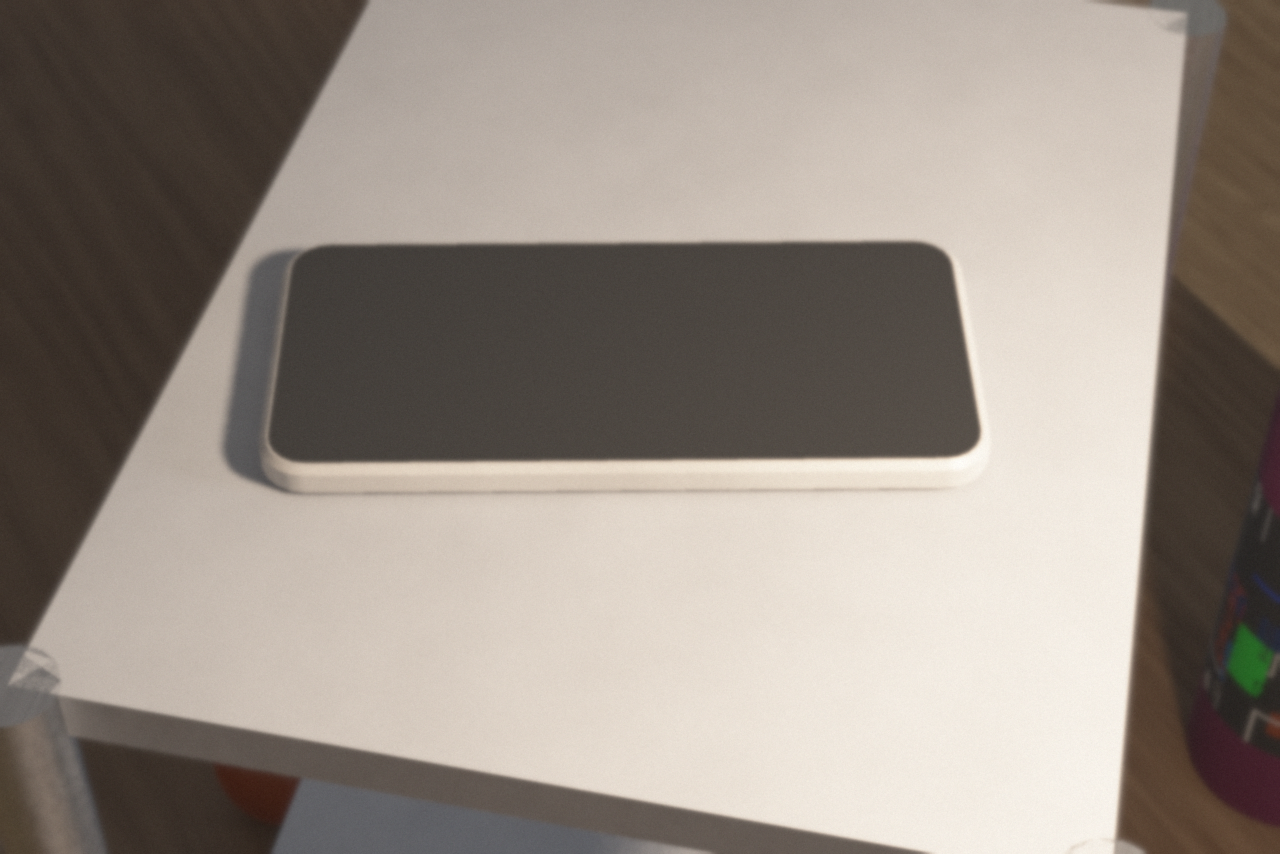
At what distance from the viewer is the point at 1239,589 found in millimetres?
842

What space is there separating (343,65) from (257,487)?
14.8 centimetres

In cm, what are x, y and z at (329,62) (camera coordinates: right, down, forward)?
(-16.5, -19.4, 124.3)

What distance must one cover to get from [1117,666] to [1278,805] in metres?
0.469

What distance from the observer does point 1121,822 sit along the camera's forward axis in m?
0.894

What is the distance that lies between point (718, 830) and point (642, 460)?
85mm

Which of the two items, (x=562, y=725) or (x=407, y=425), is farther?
(x=407, y=425)

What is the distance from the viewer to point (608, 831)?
1.431ft

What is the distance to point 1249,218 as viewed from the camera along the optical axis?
2399 millimetres

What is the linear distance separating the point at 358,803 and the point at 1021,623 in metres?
0.258

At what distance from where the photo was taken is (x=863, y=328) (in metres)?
0.507

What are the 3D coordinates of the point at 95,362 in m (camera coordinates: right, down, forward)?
(-0.251, -0.030, 1.075)

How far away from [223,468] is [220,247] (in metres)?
0.664

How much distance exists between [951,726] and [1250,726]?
18.15 inches

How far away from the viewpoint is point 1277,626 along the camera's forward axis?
82.7cm

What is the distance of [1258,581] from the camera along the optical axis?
0.826 m

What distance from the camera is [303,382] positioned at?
49.4 cm

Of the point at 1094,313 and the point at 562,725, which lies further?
the point at 1094,313

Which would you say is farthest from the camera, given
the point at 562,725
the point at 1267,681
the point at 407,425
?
the point at 1267,681

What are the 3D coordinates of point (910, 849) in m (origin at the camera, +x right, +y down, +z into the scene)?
(0.049, 0.076, 0.420)

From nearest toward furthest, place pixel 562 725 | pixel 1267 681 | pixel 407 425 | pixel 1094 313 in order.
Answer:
pixel 562 725, pixel 407 425, pixel 1094 313, pixel 1267 681

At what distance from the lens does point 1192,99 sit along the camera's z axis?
0.615 meters
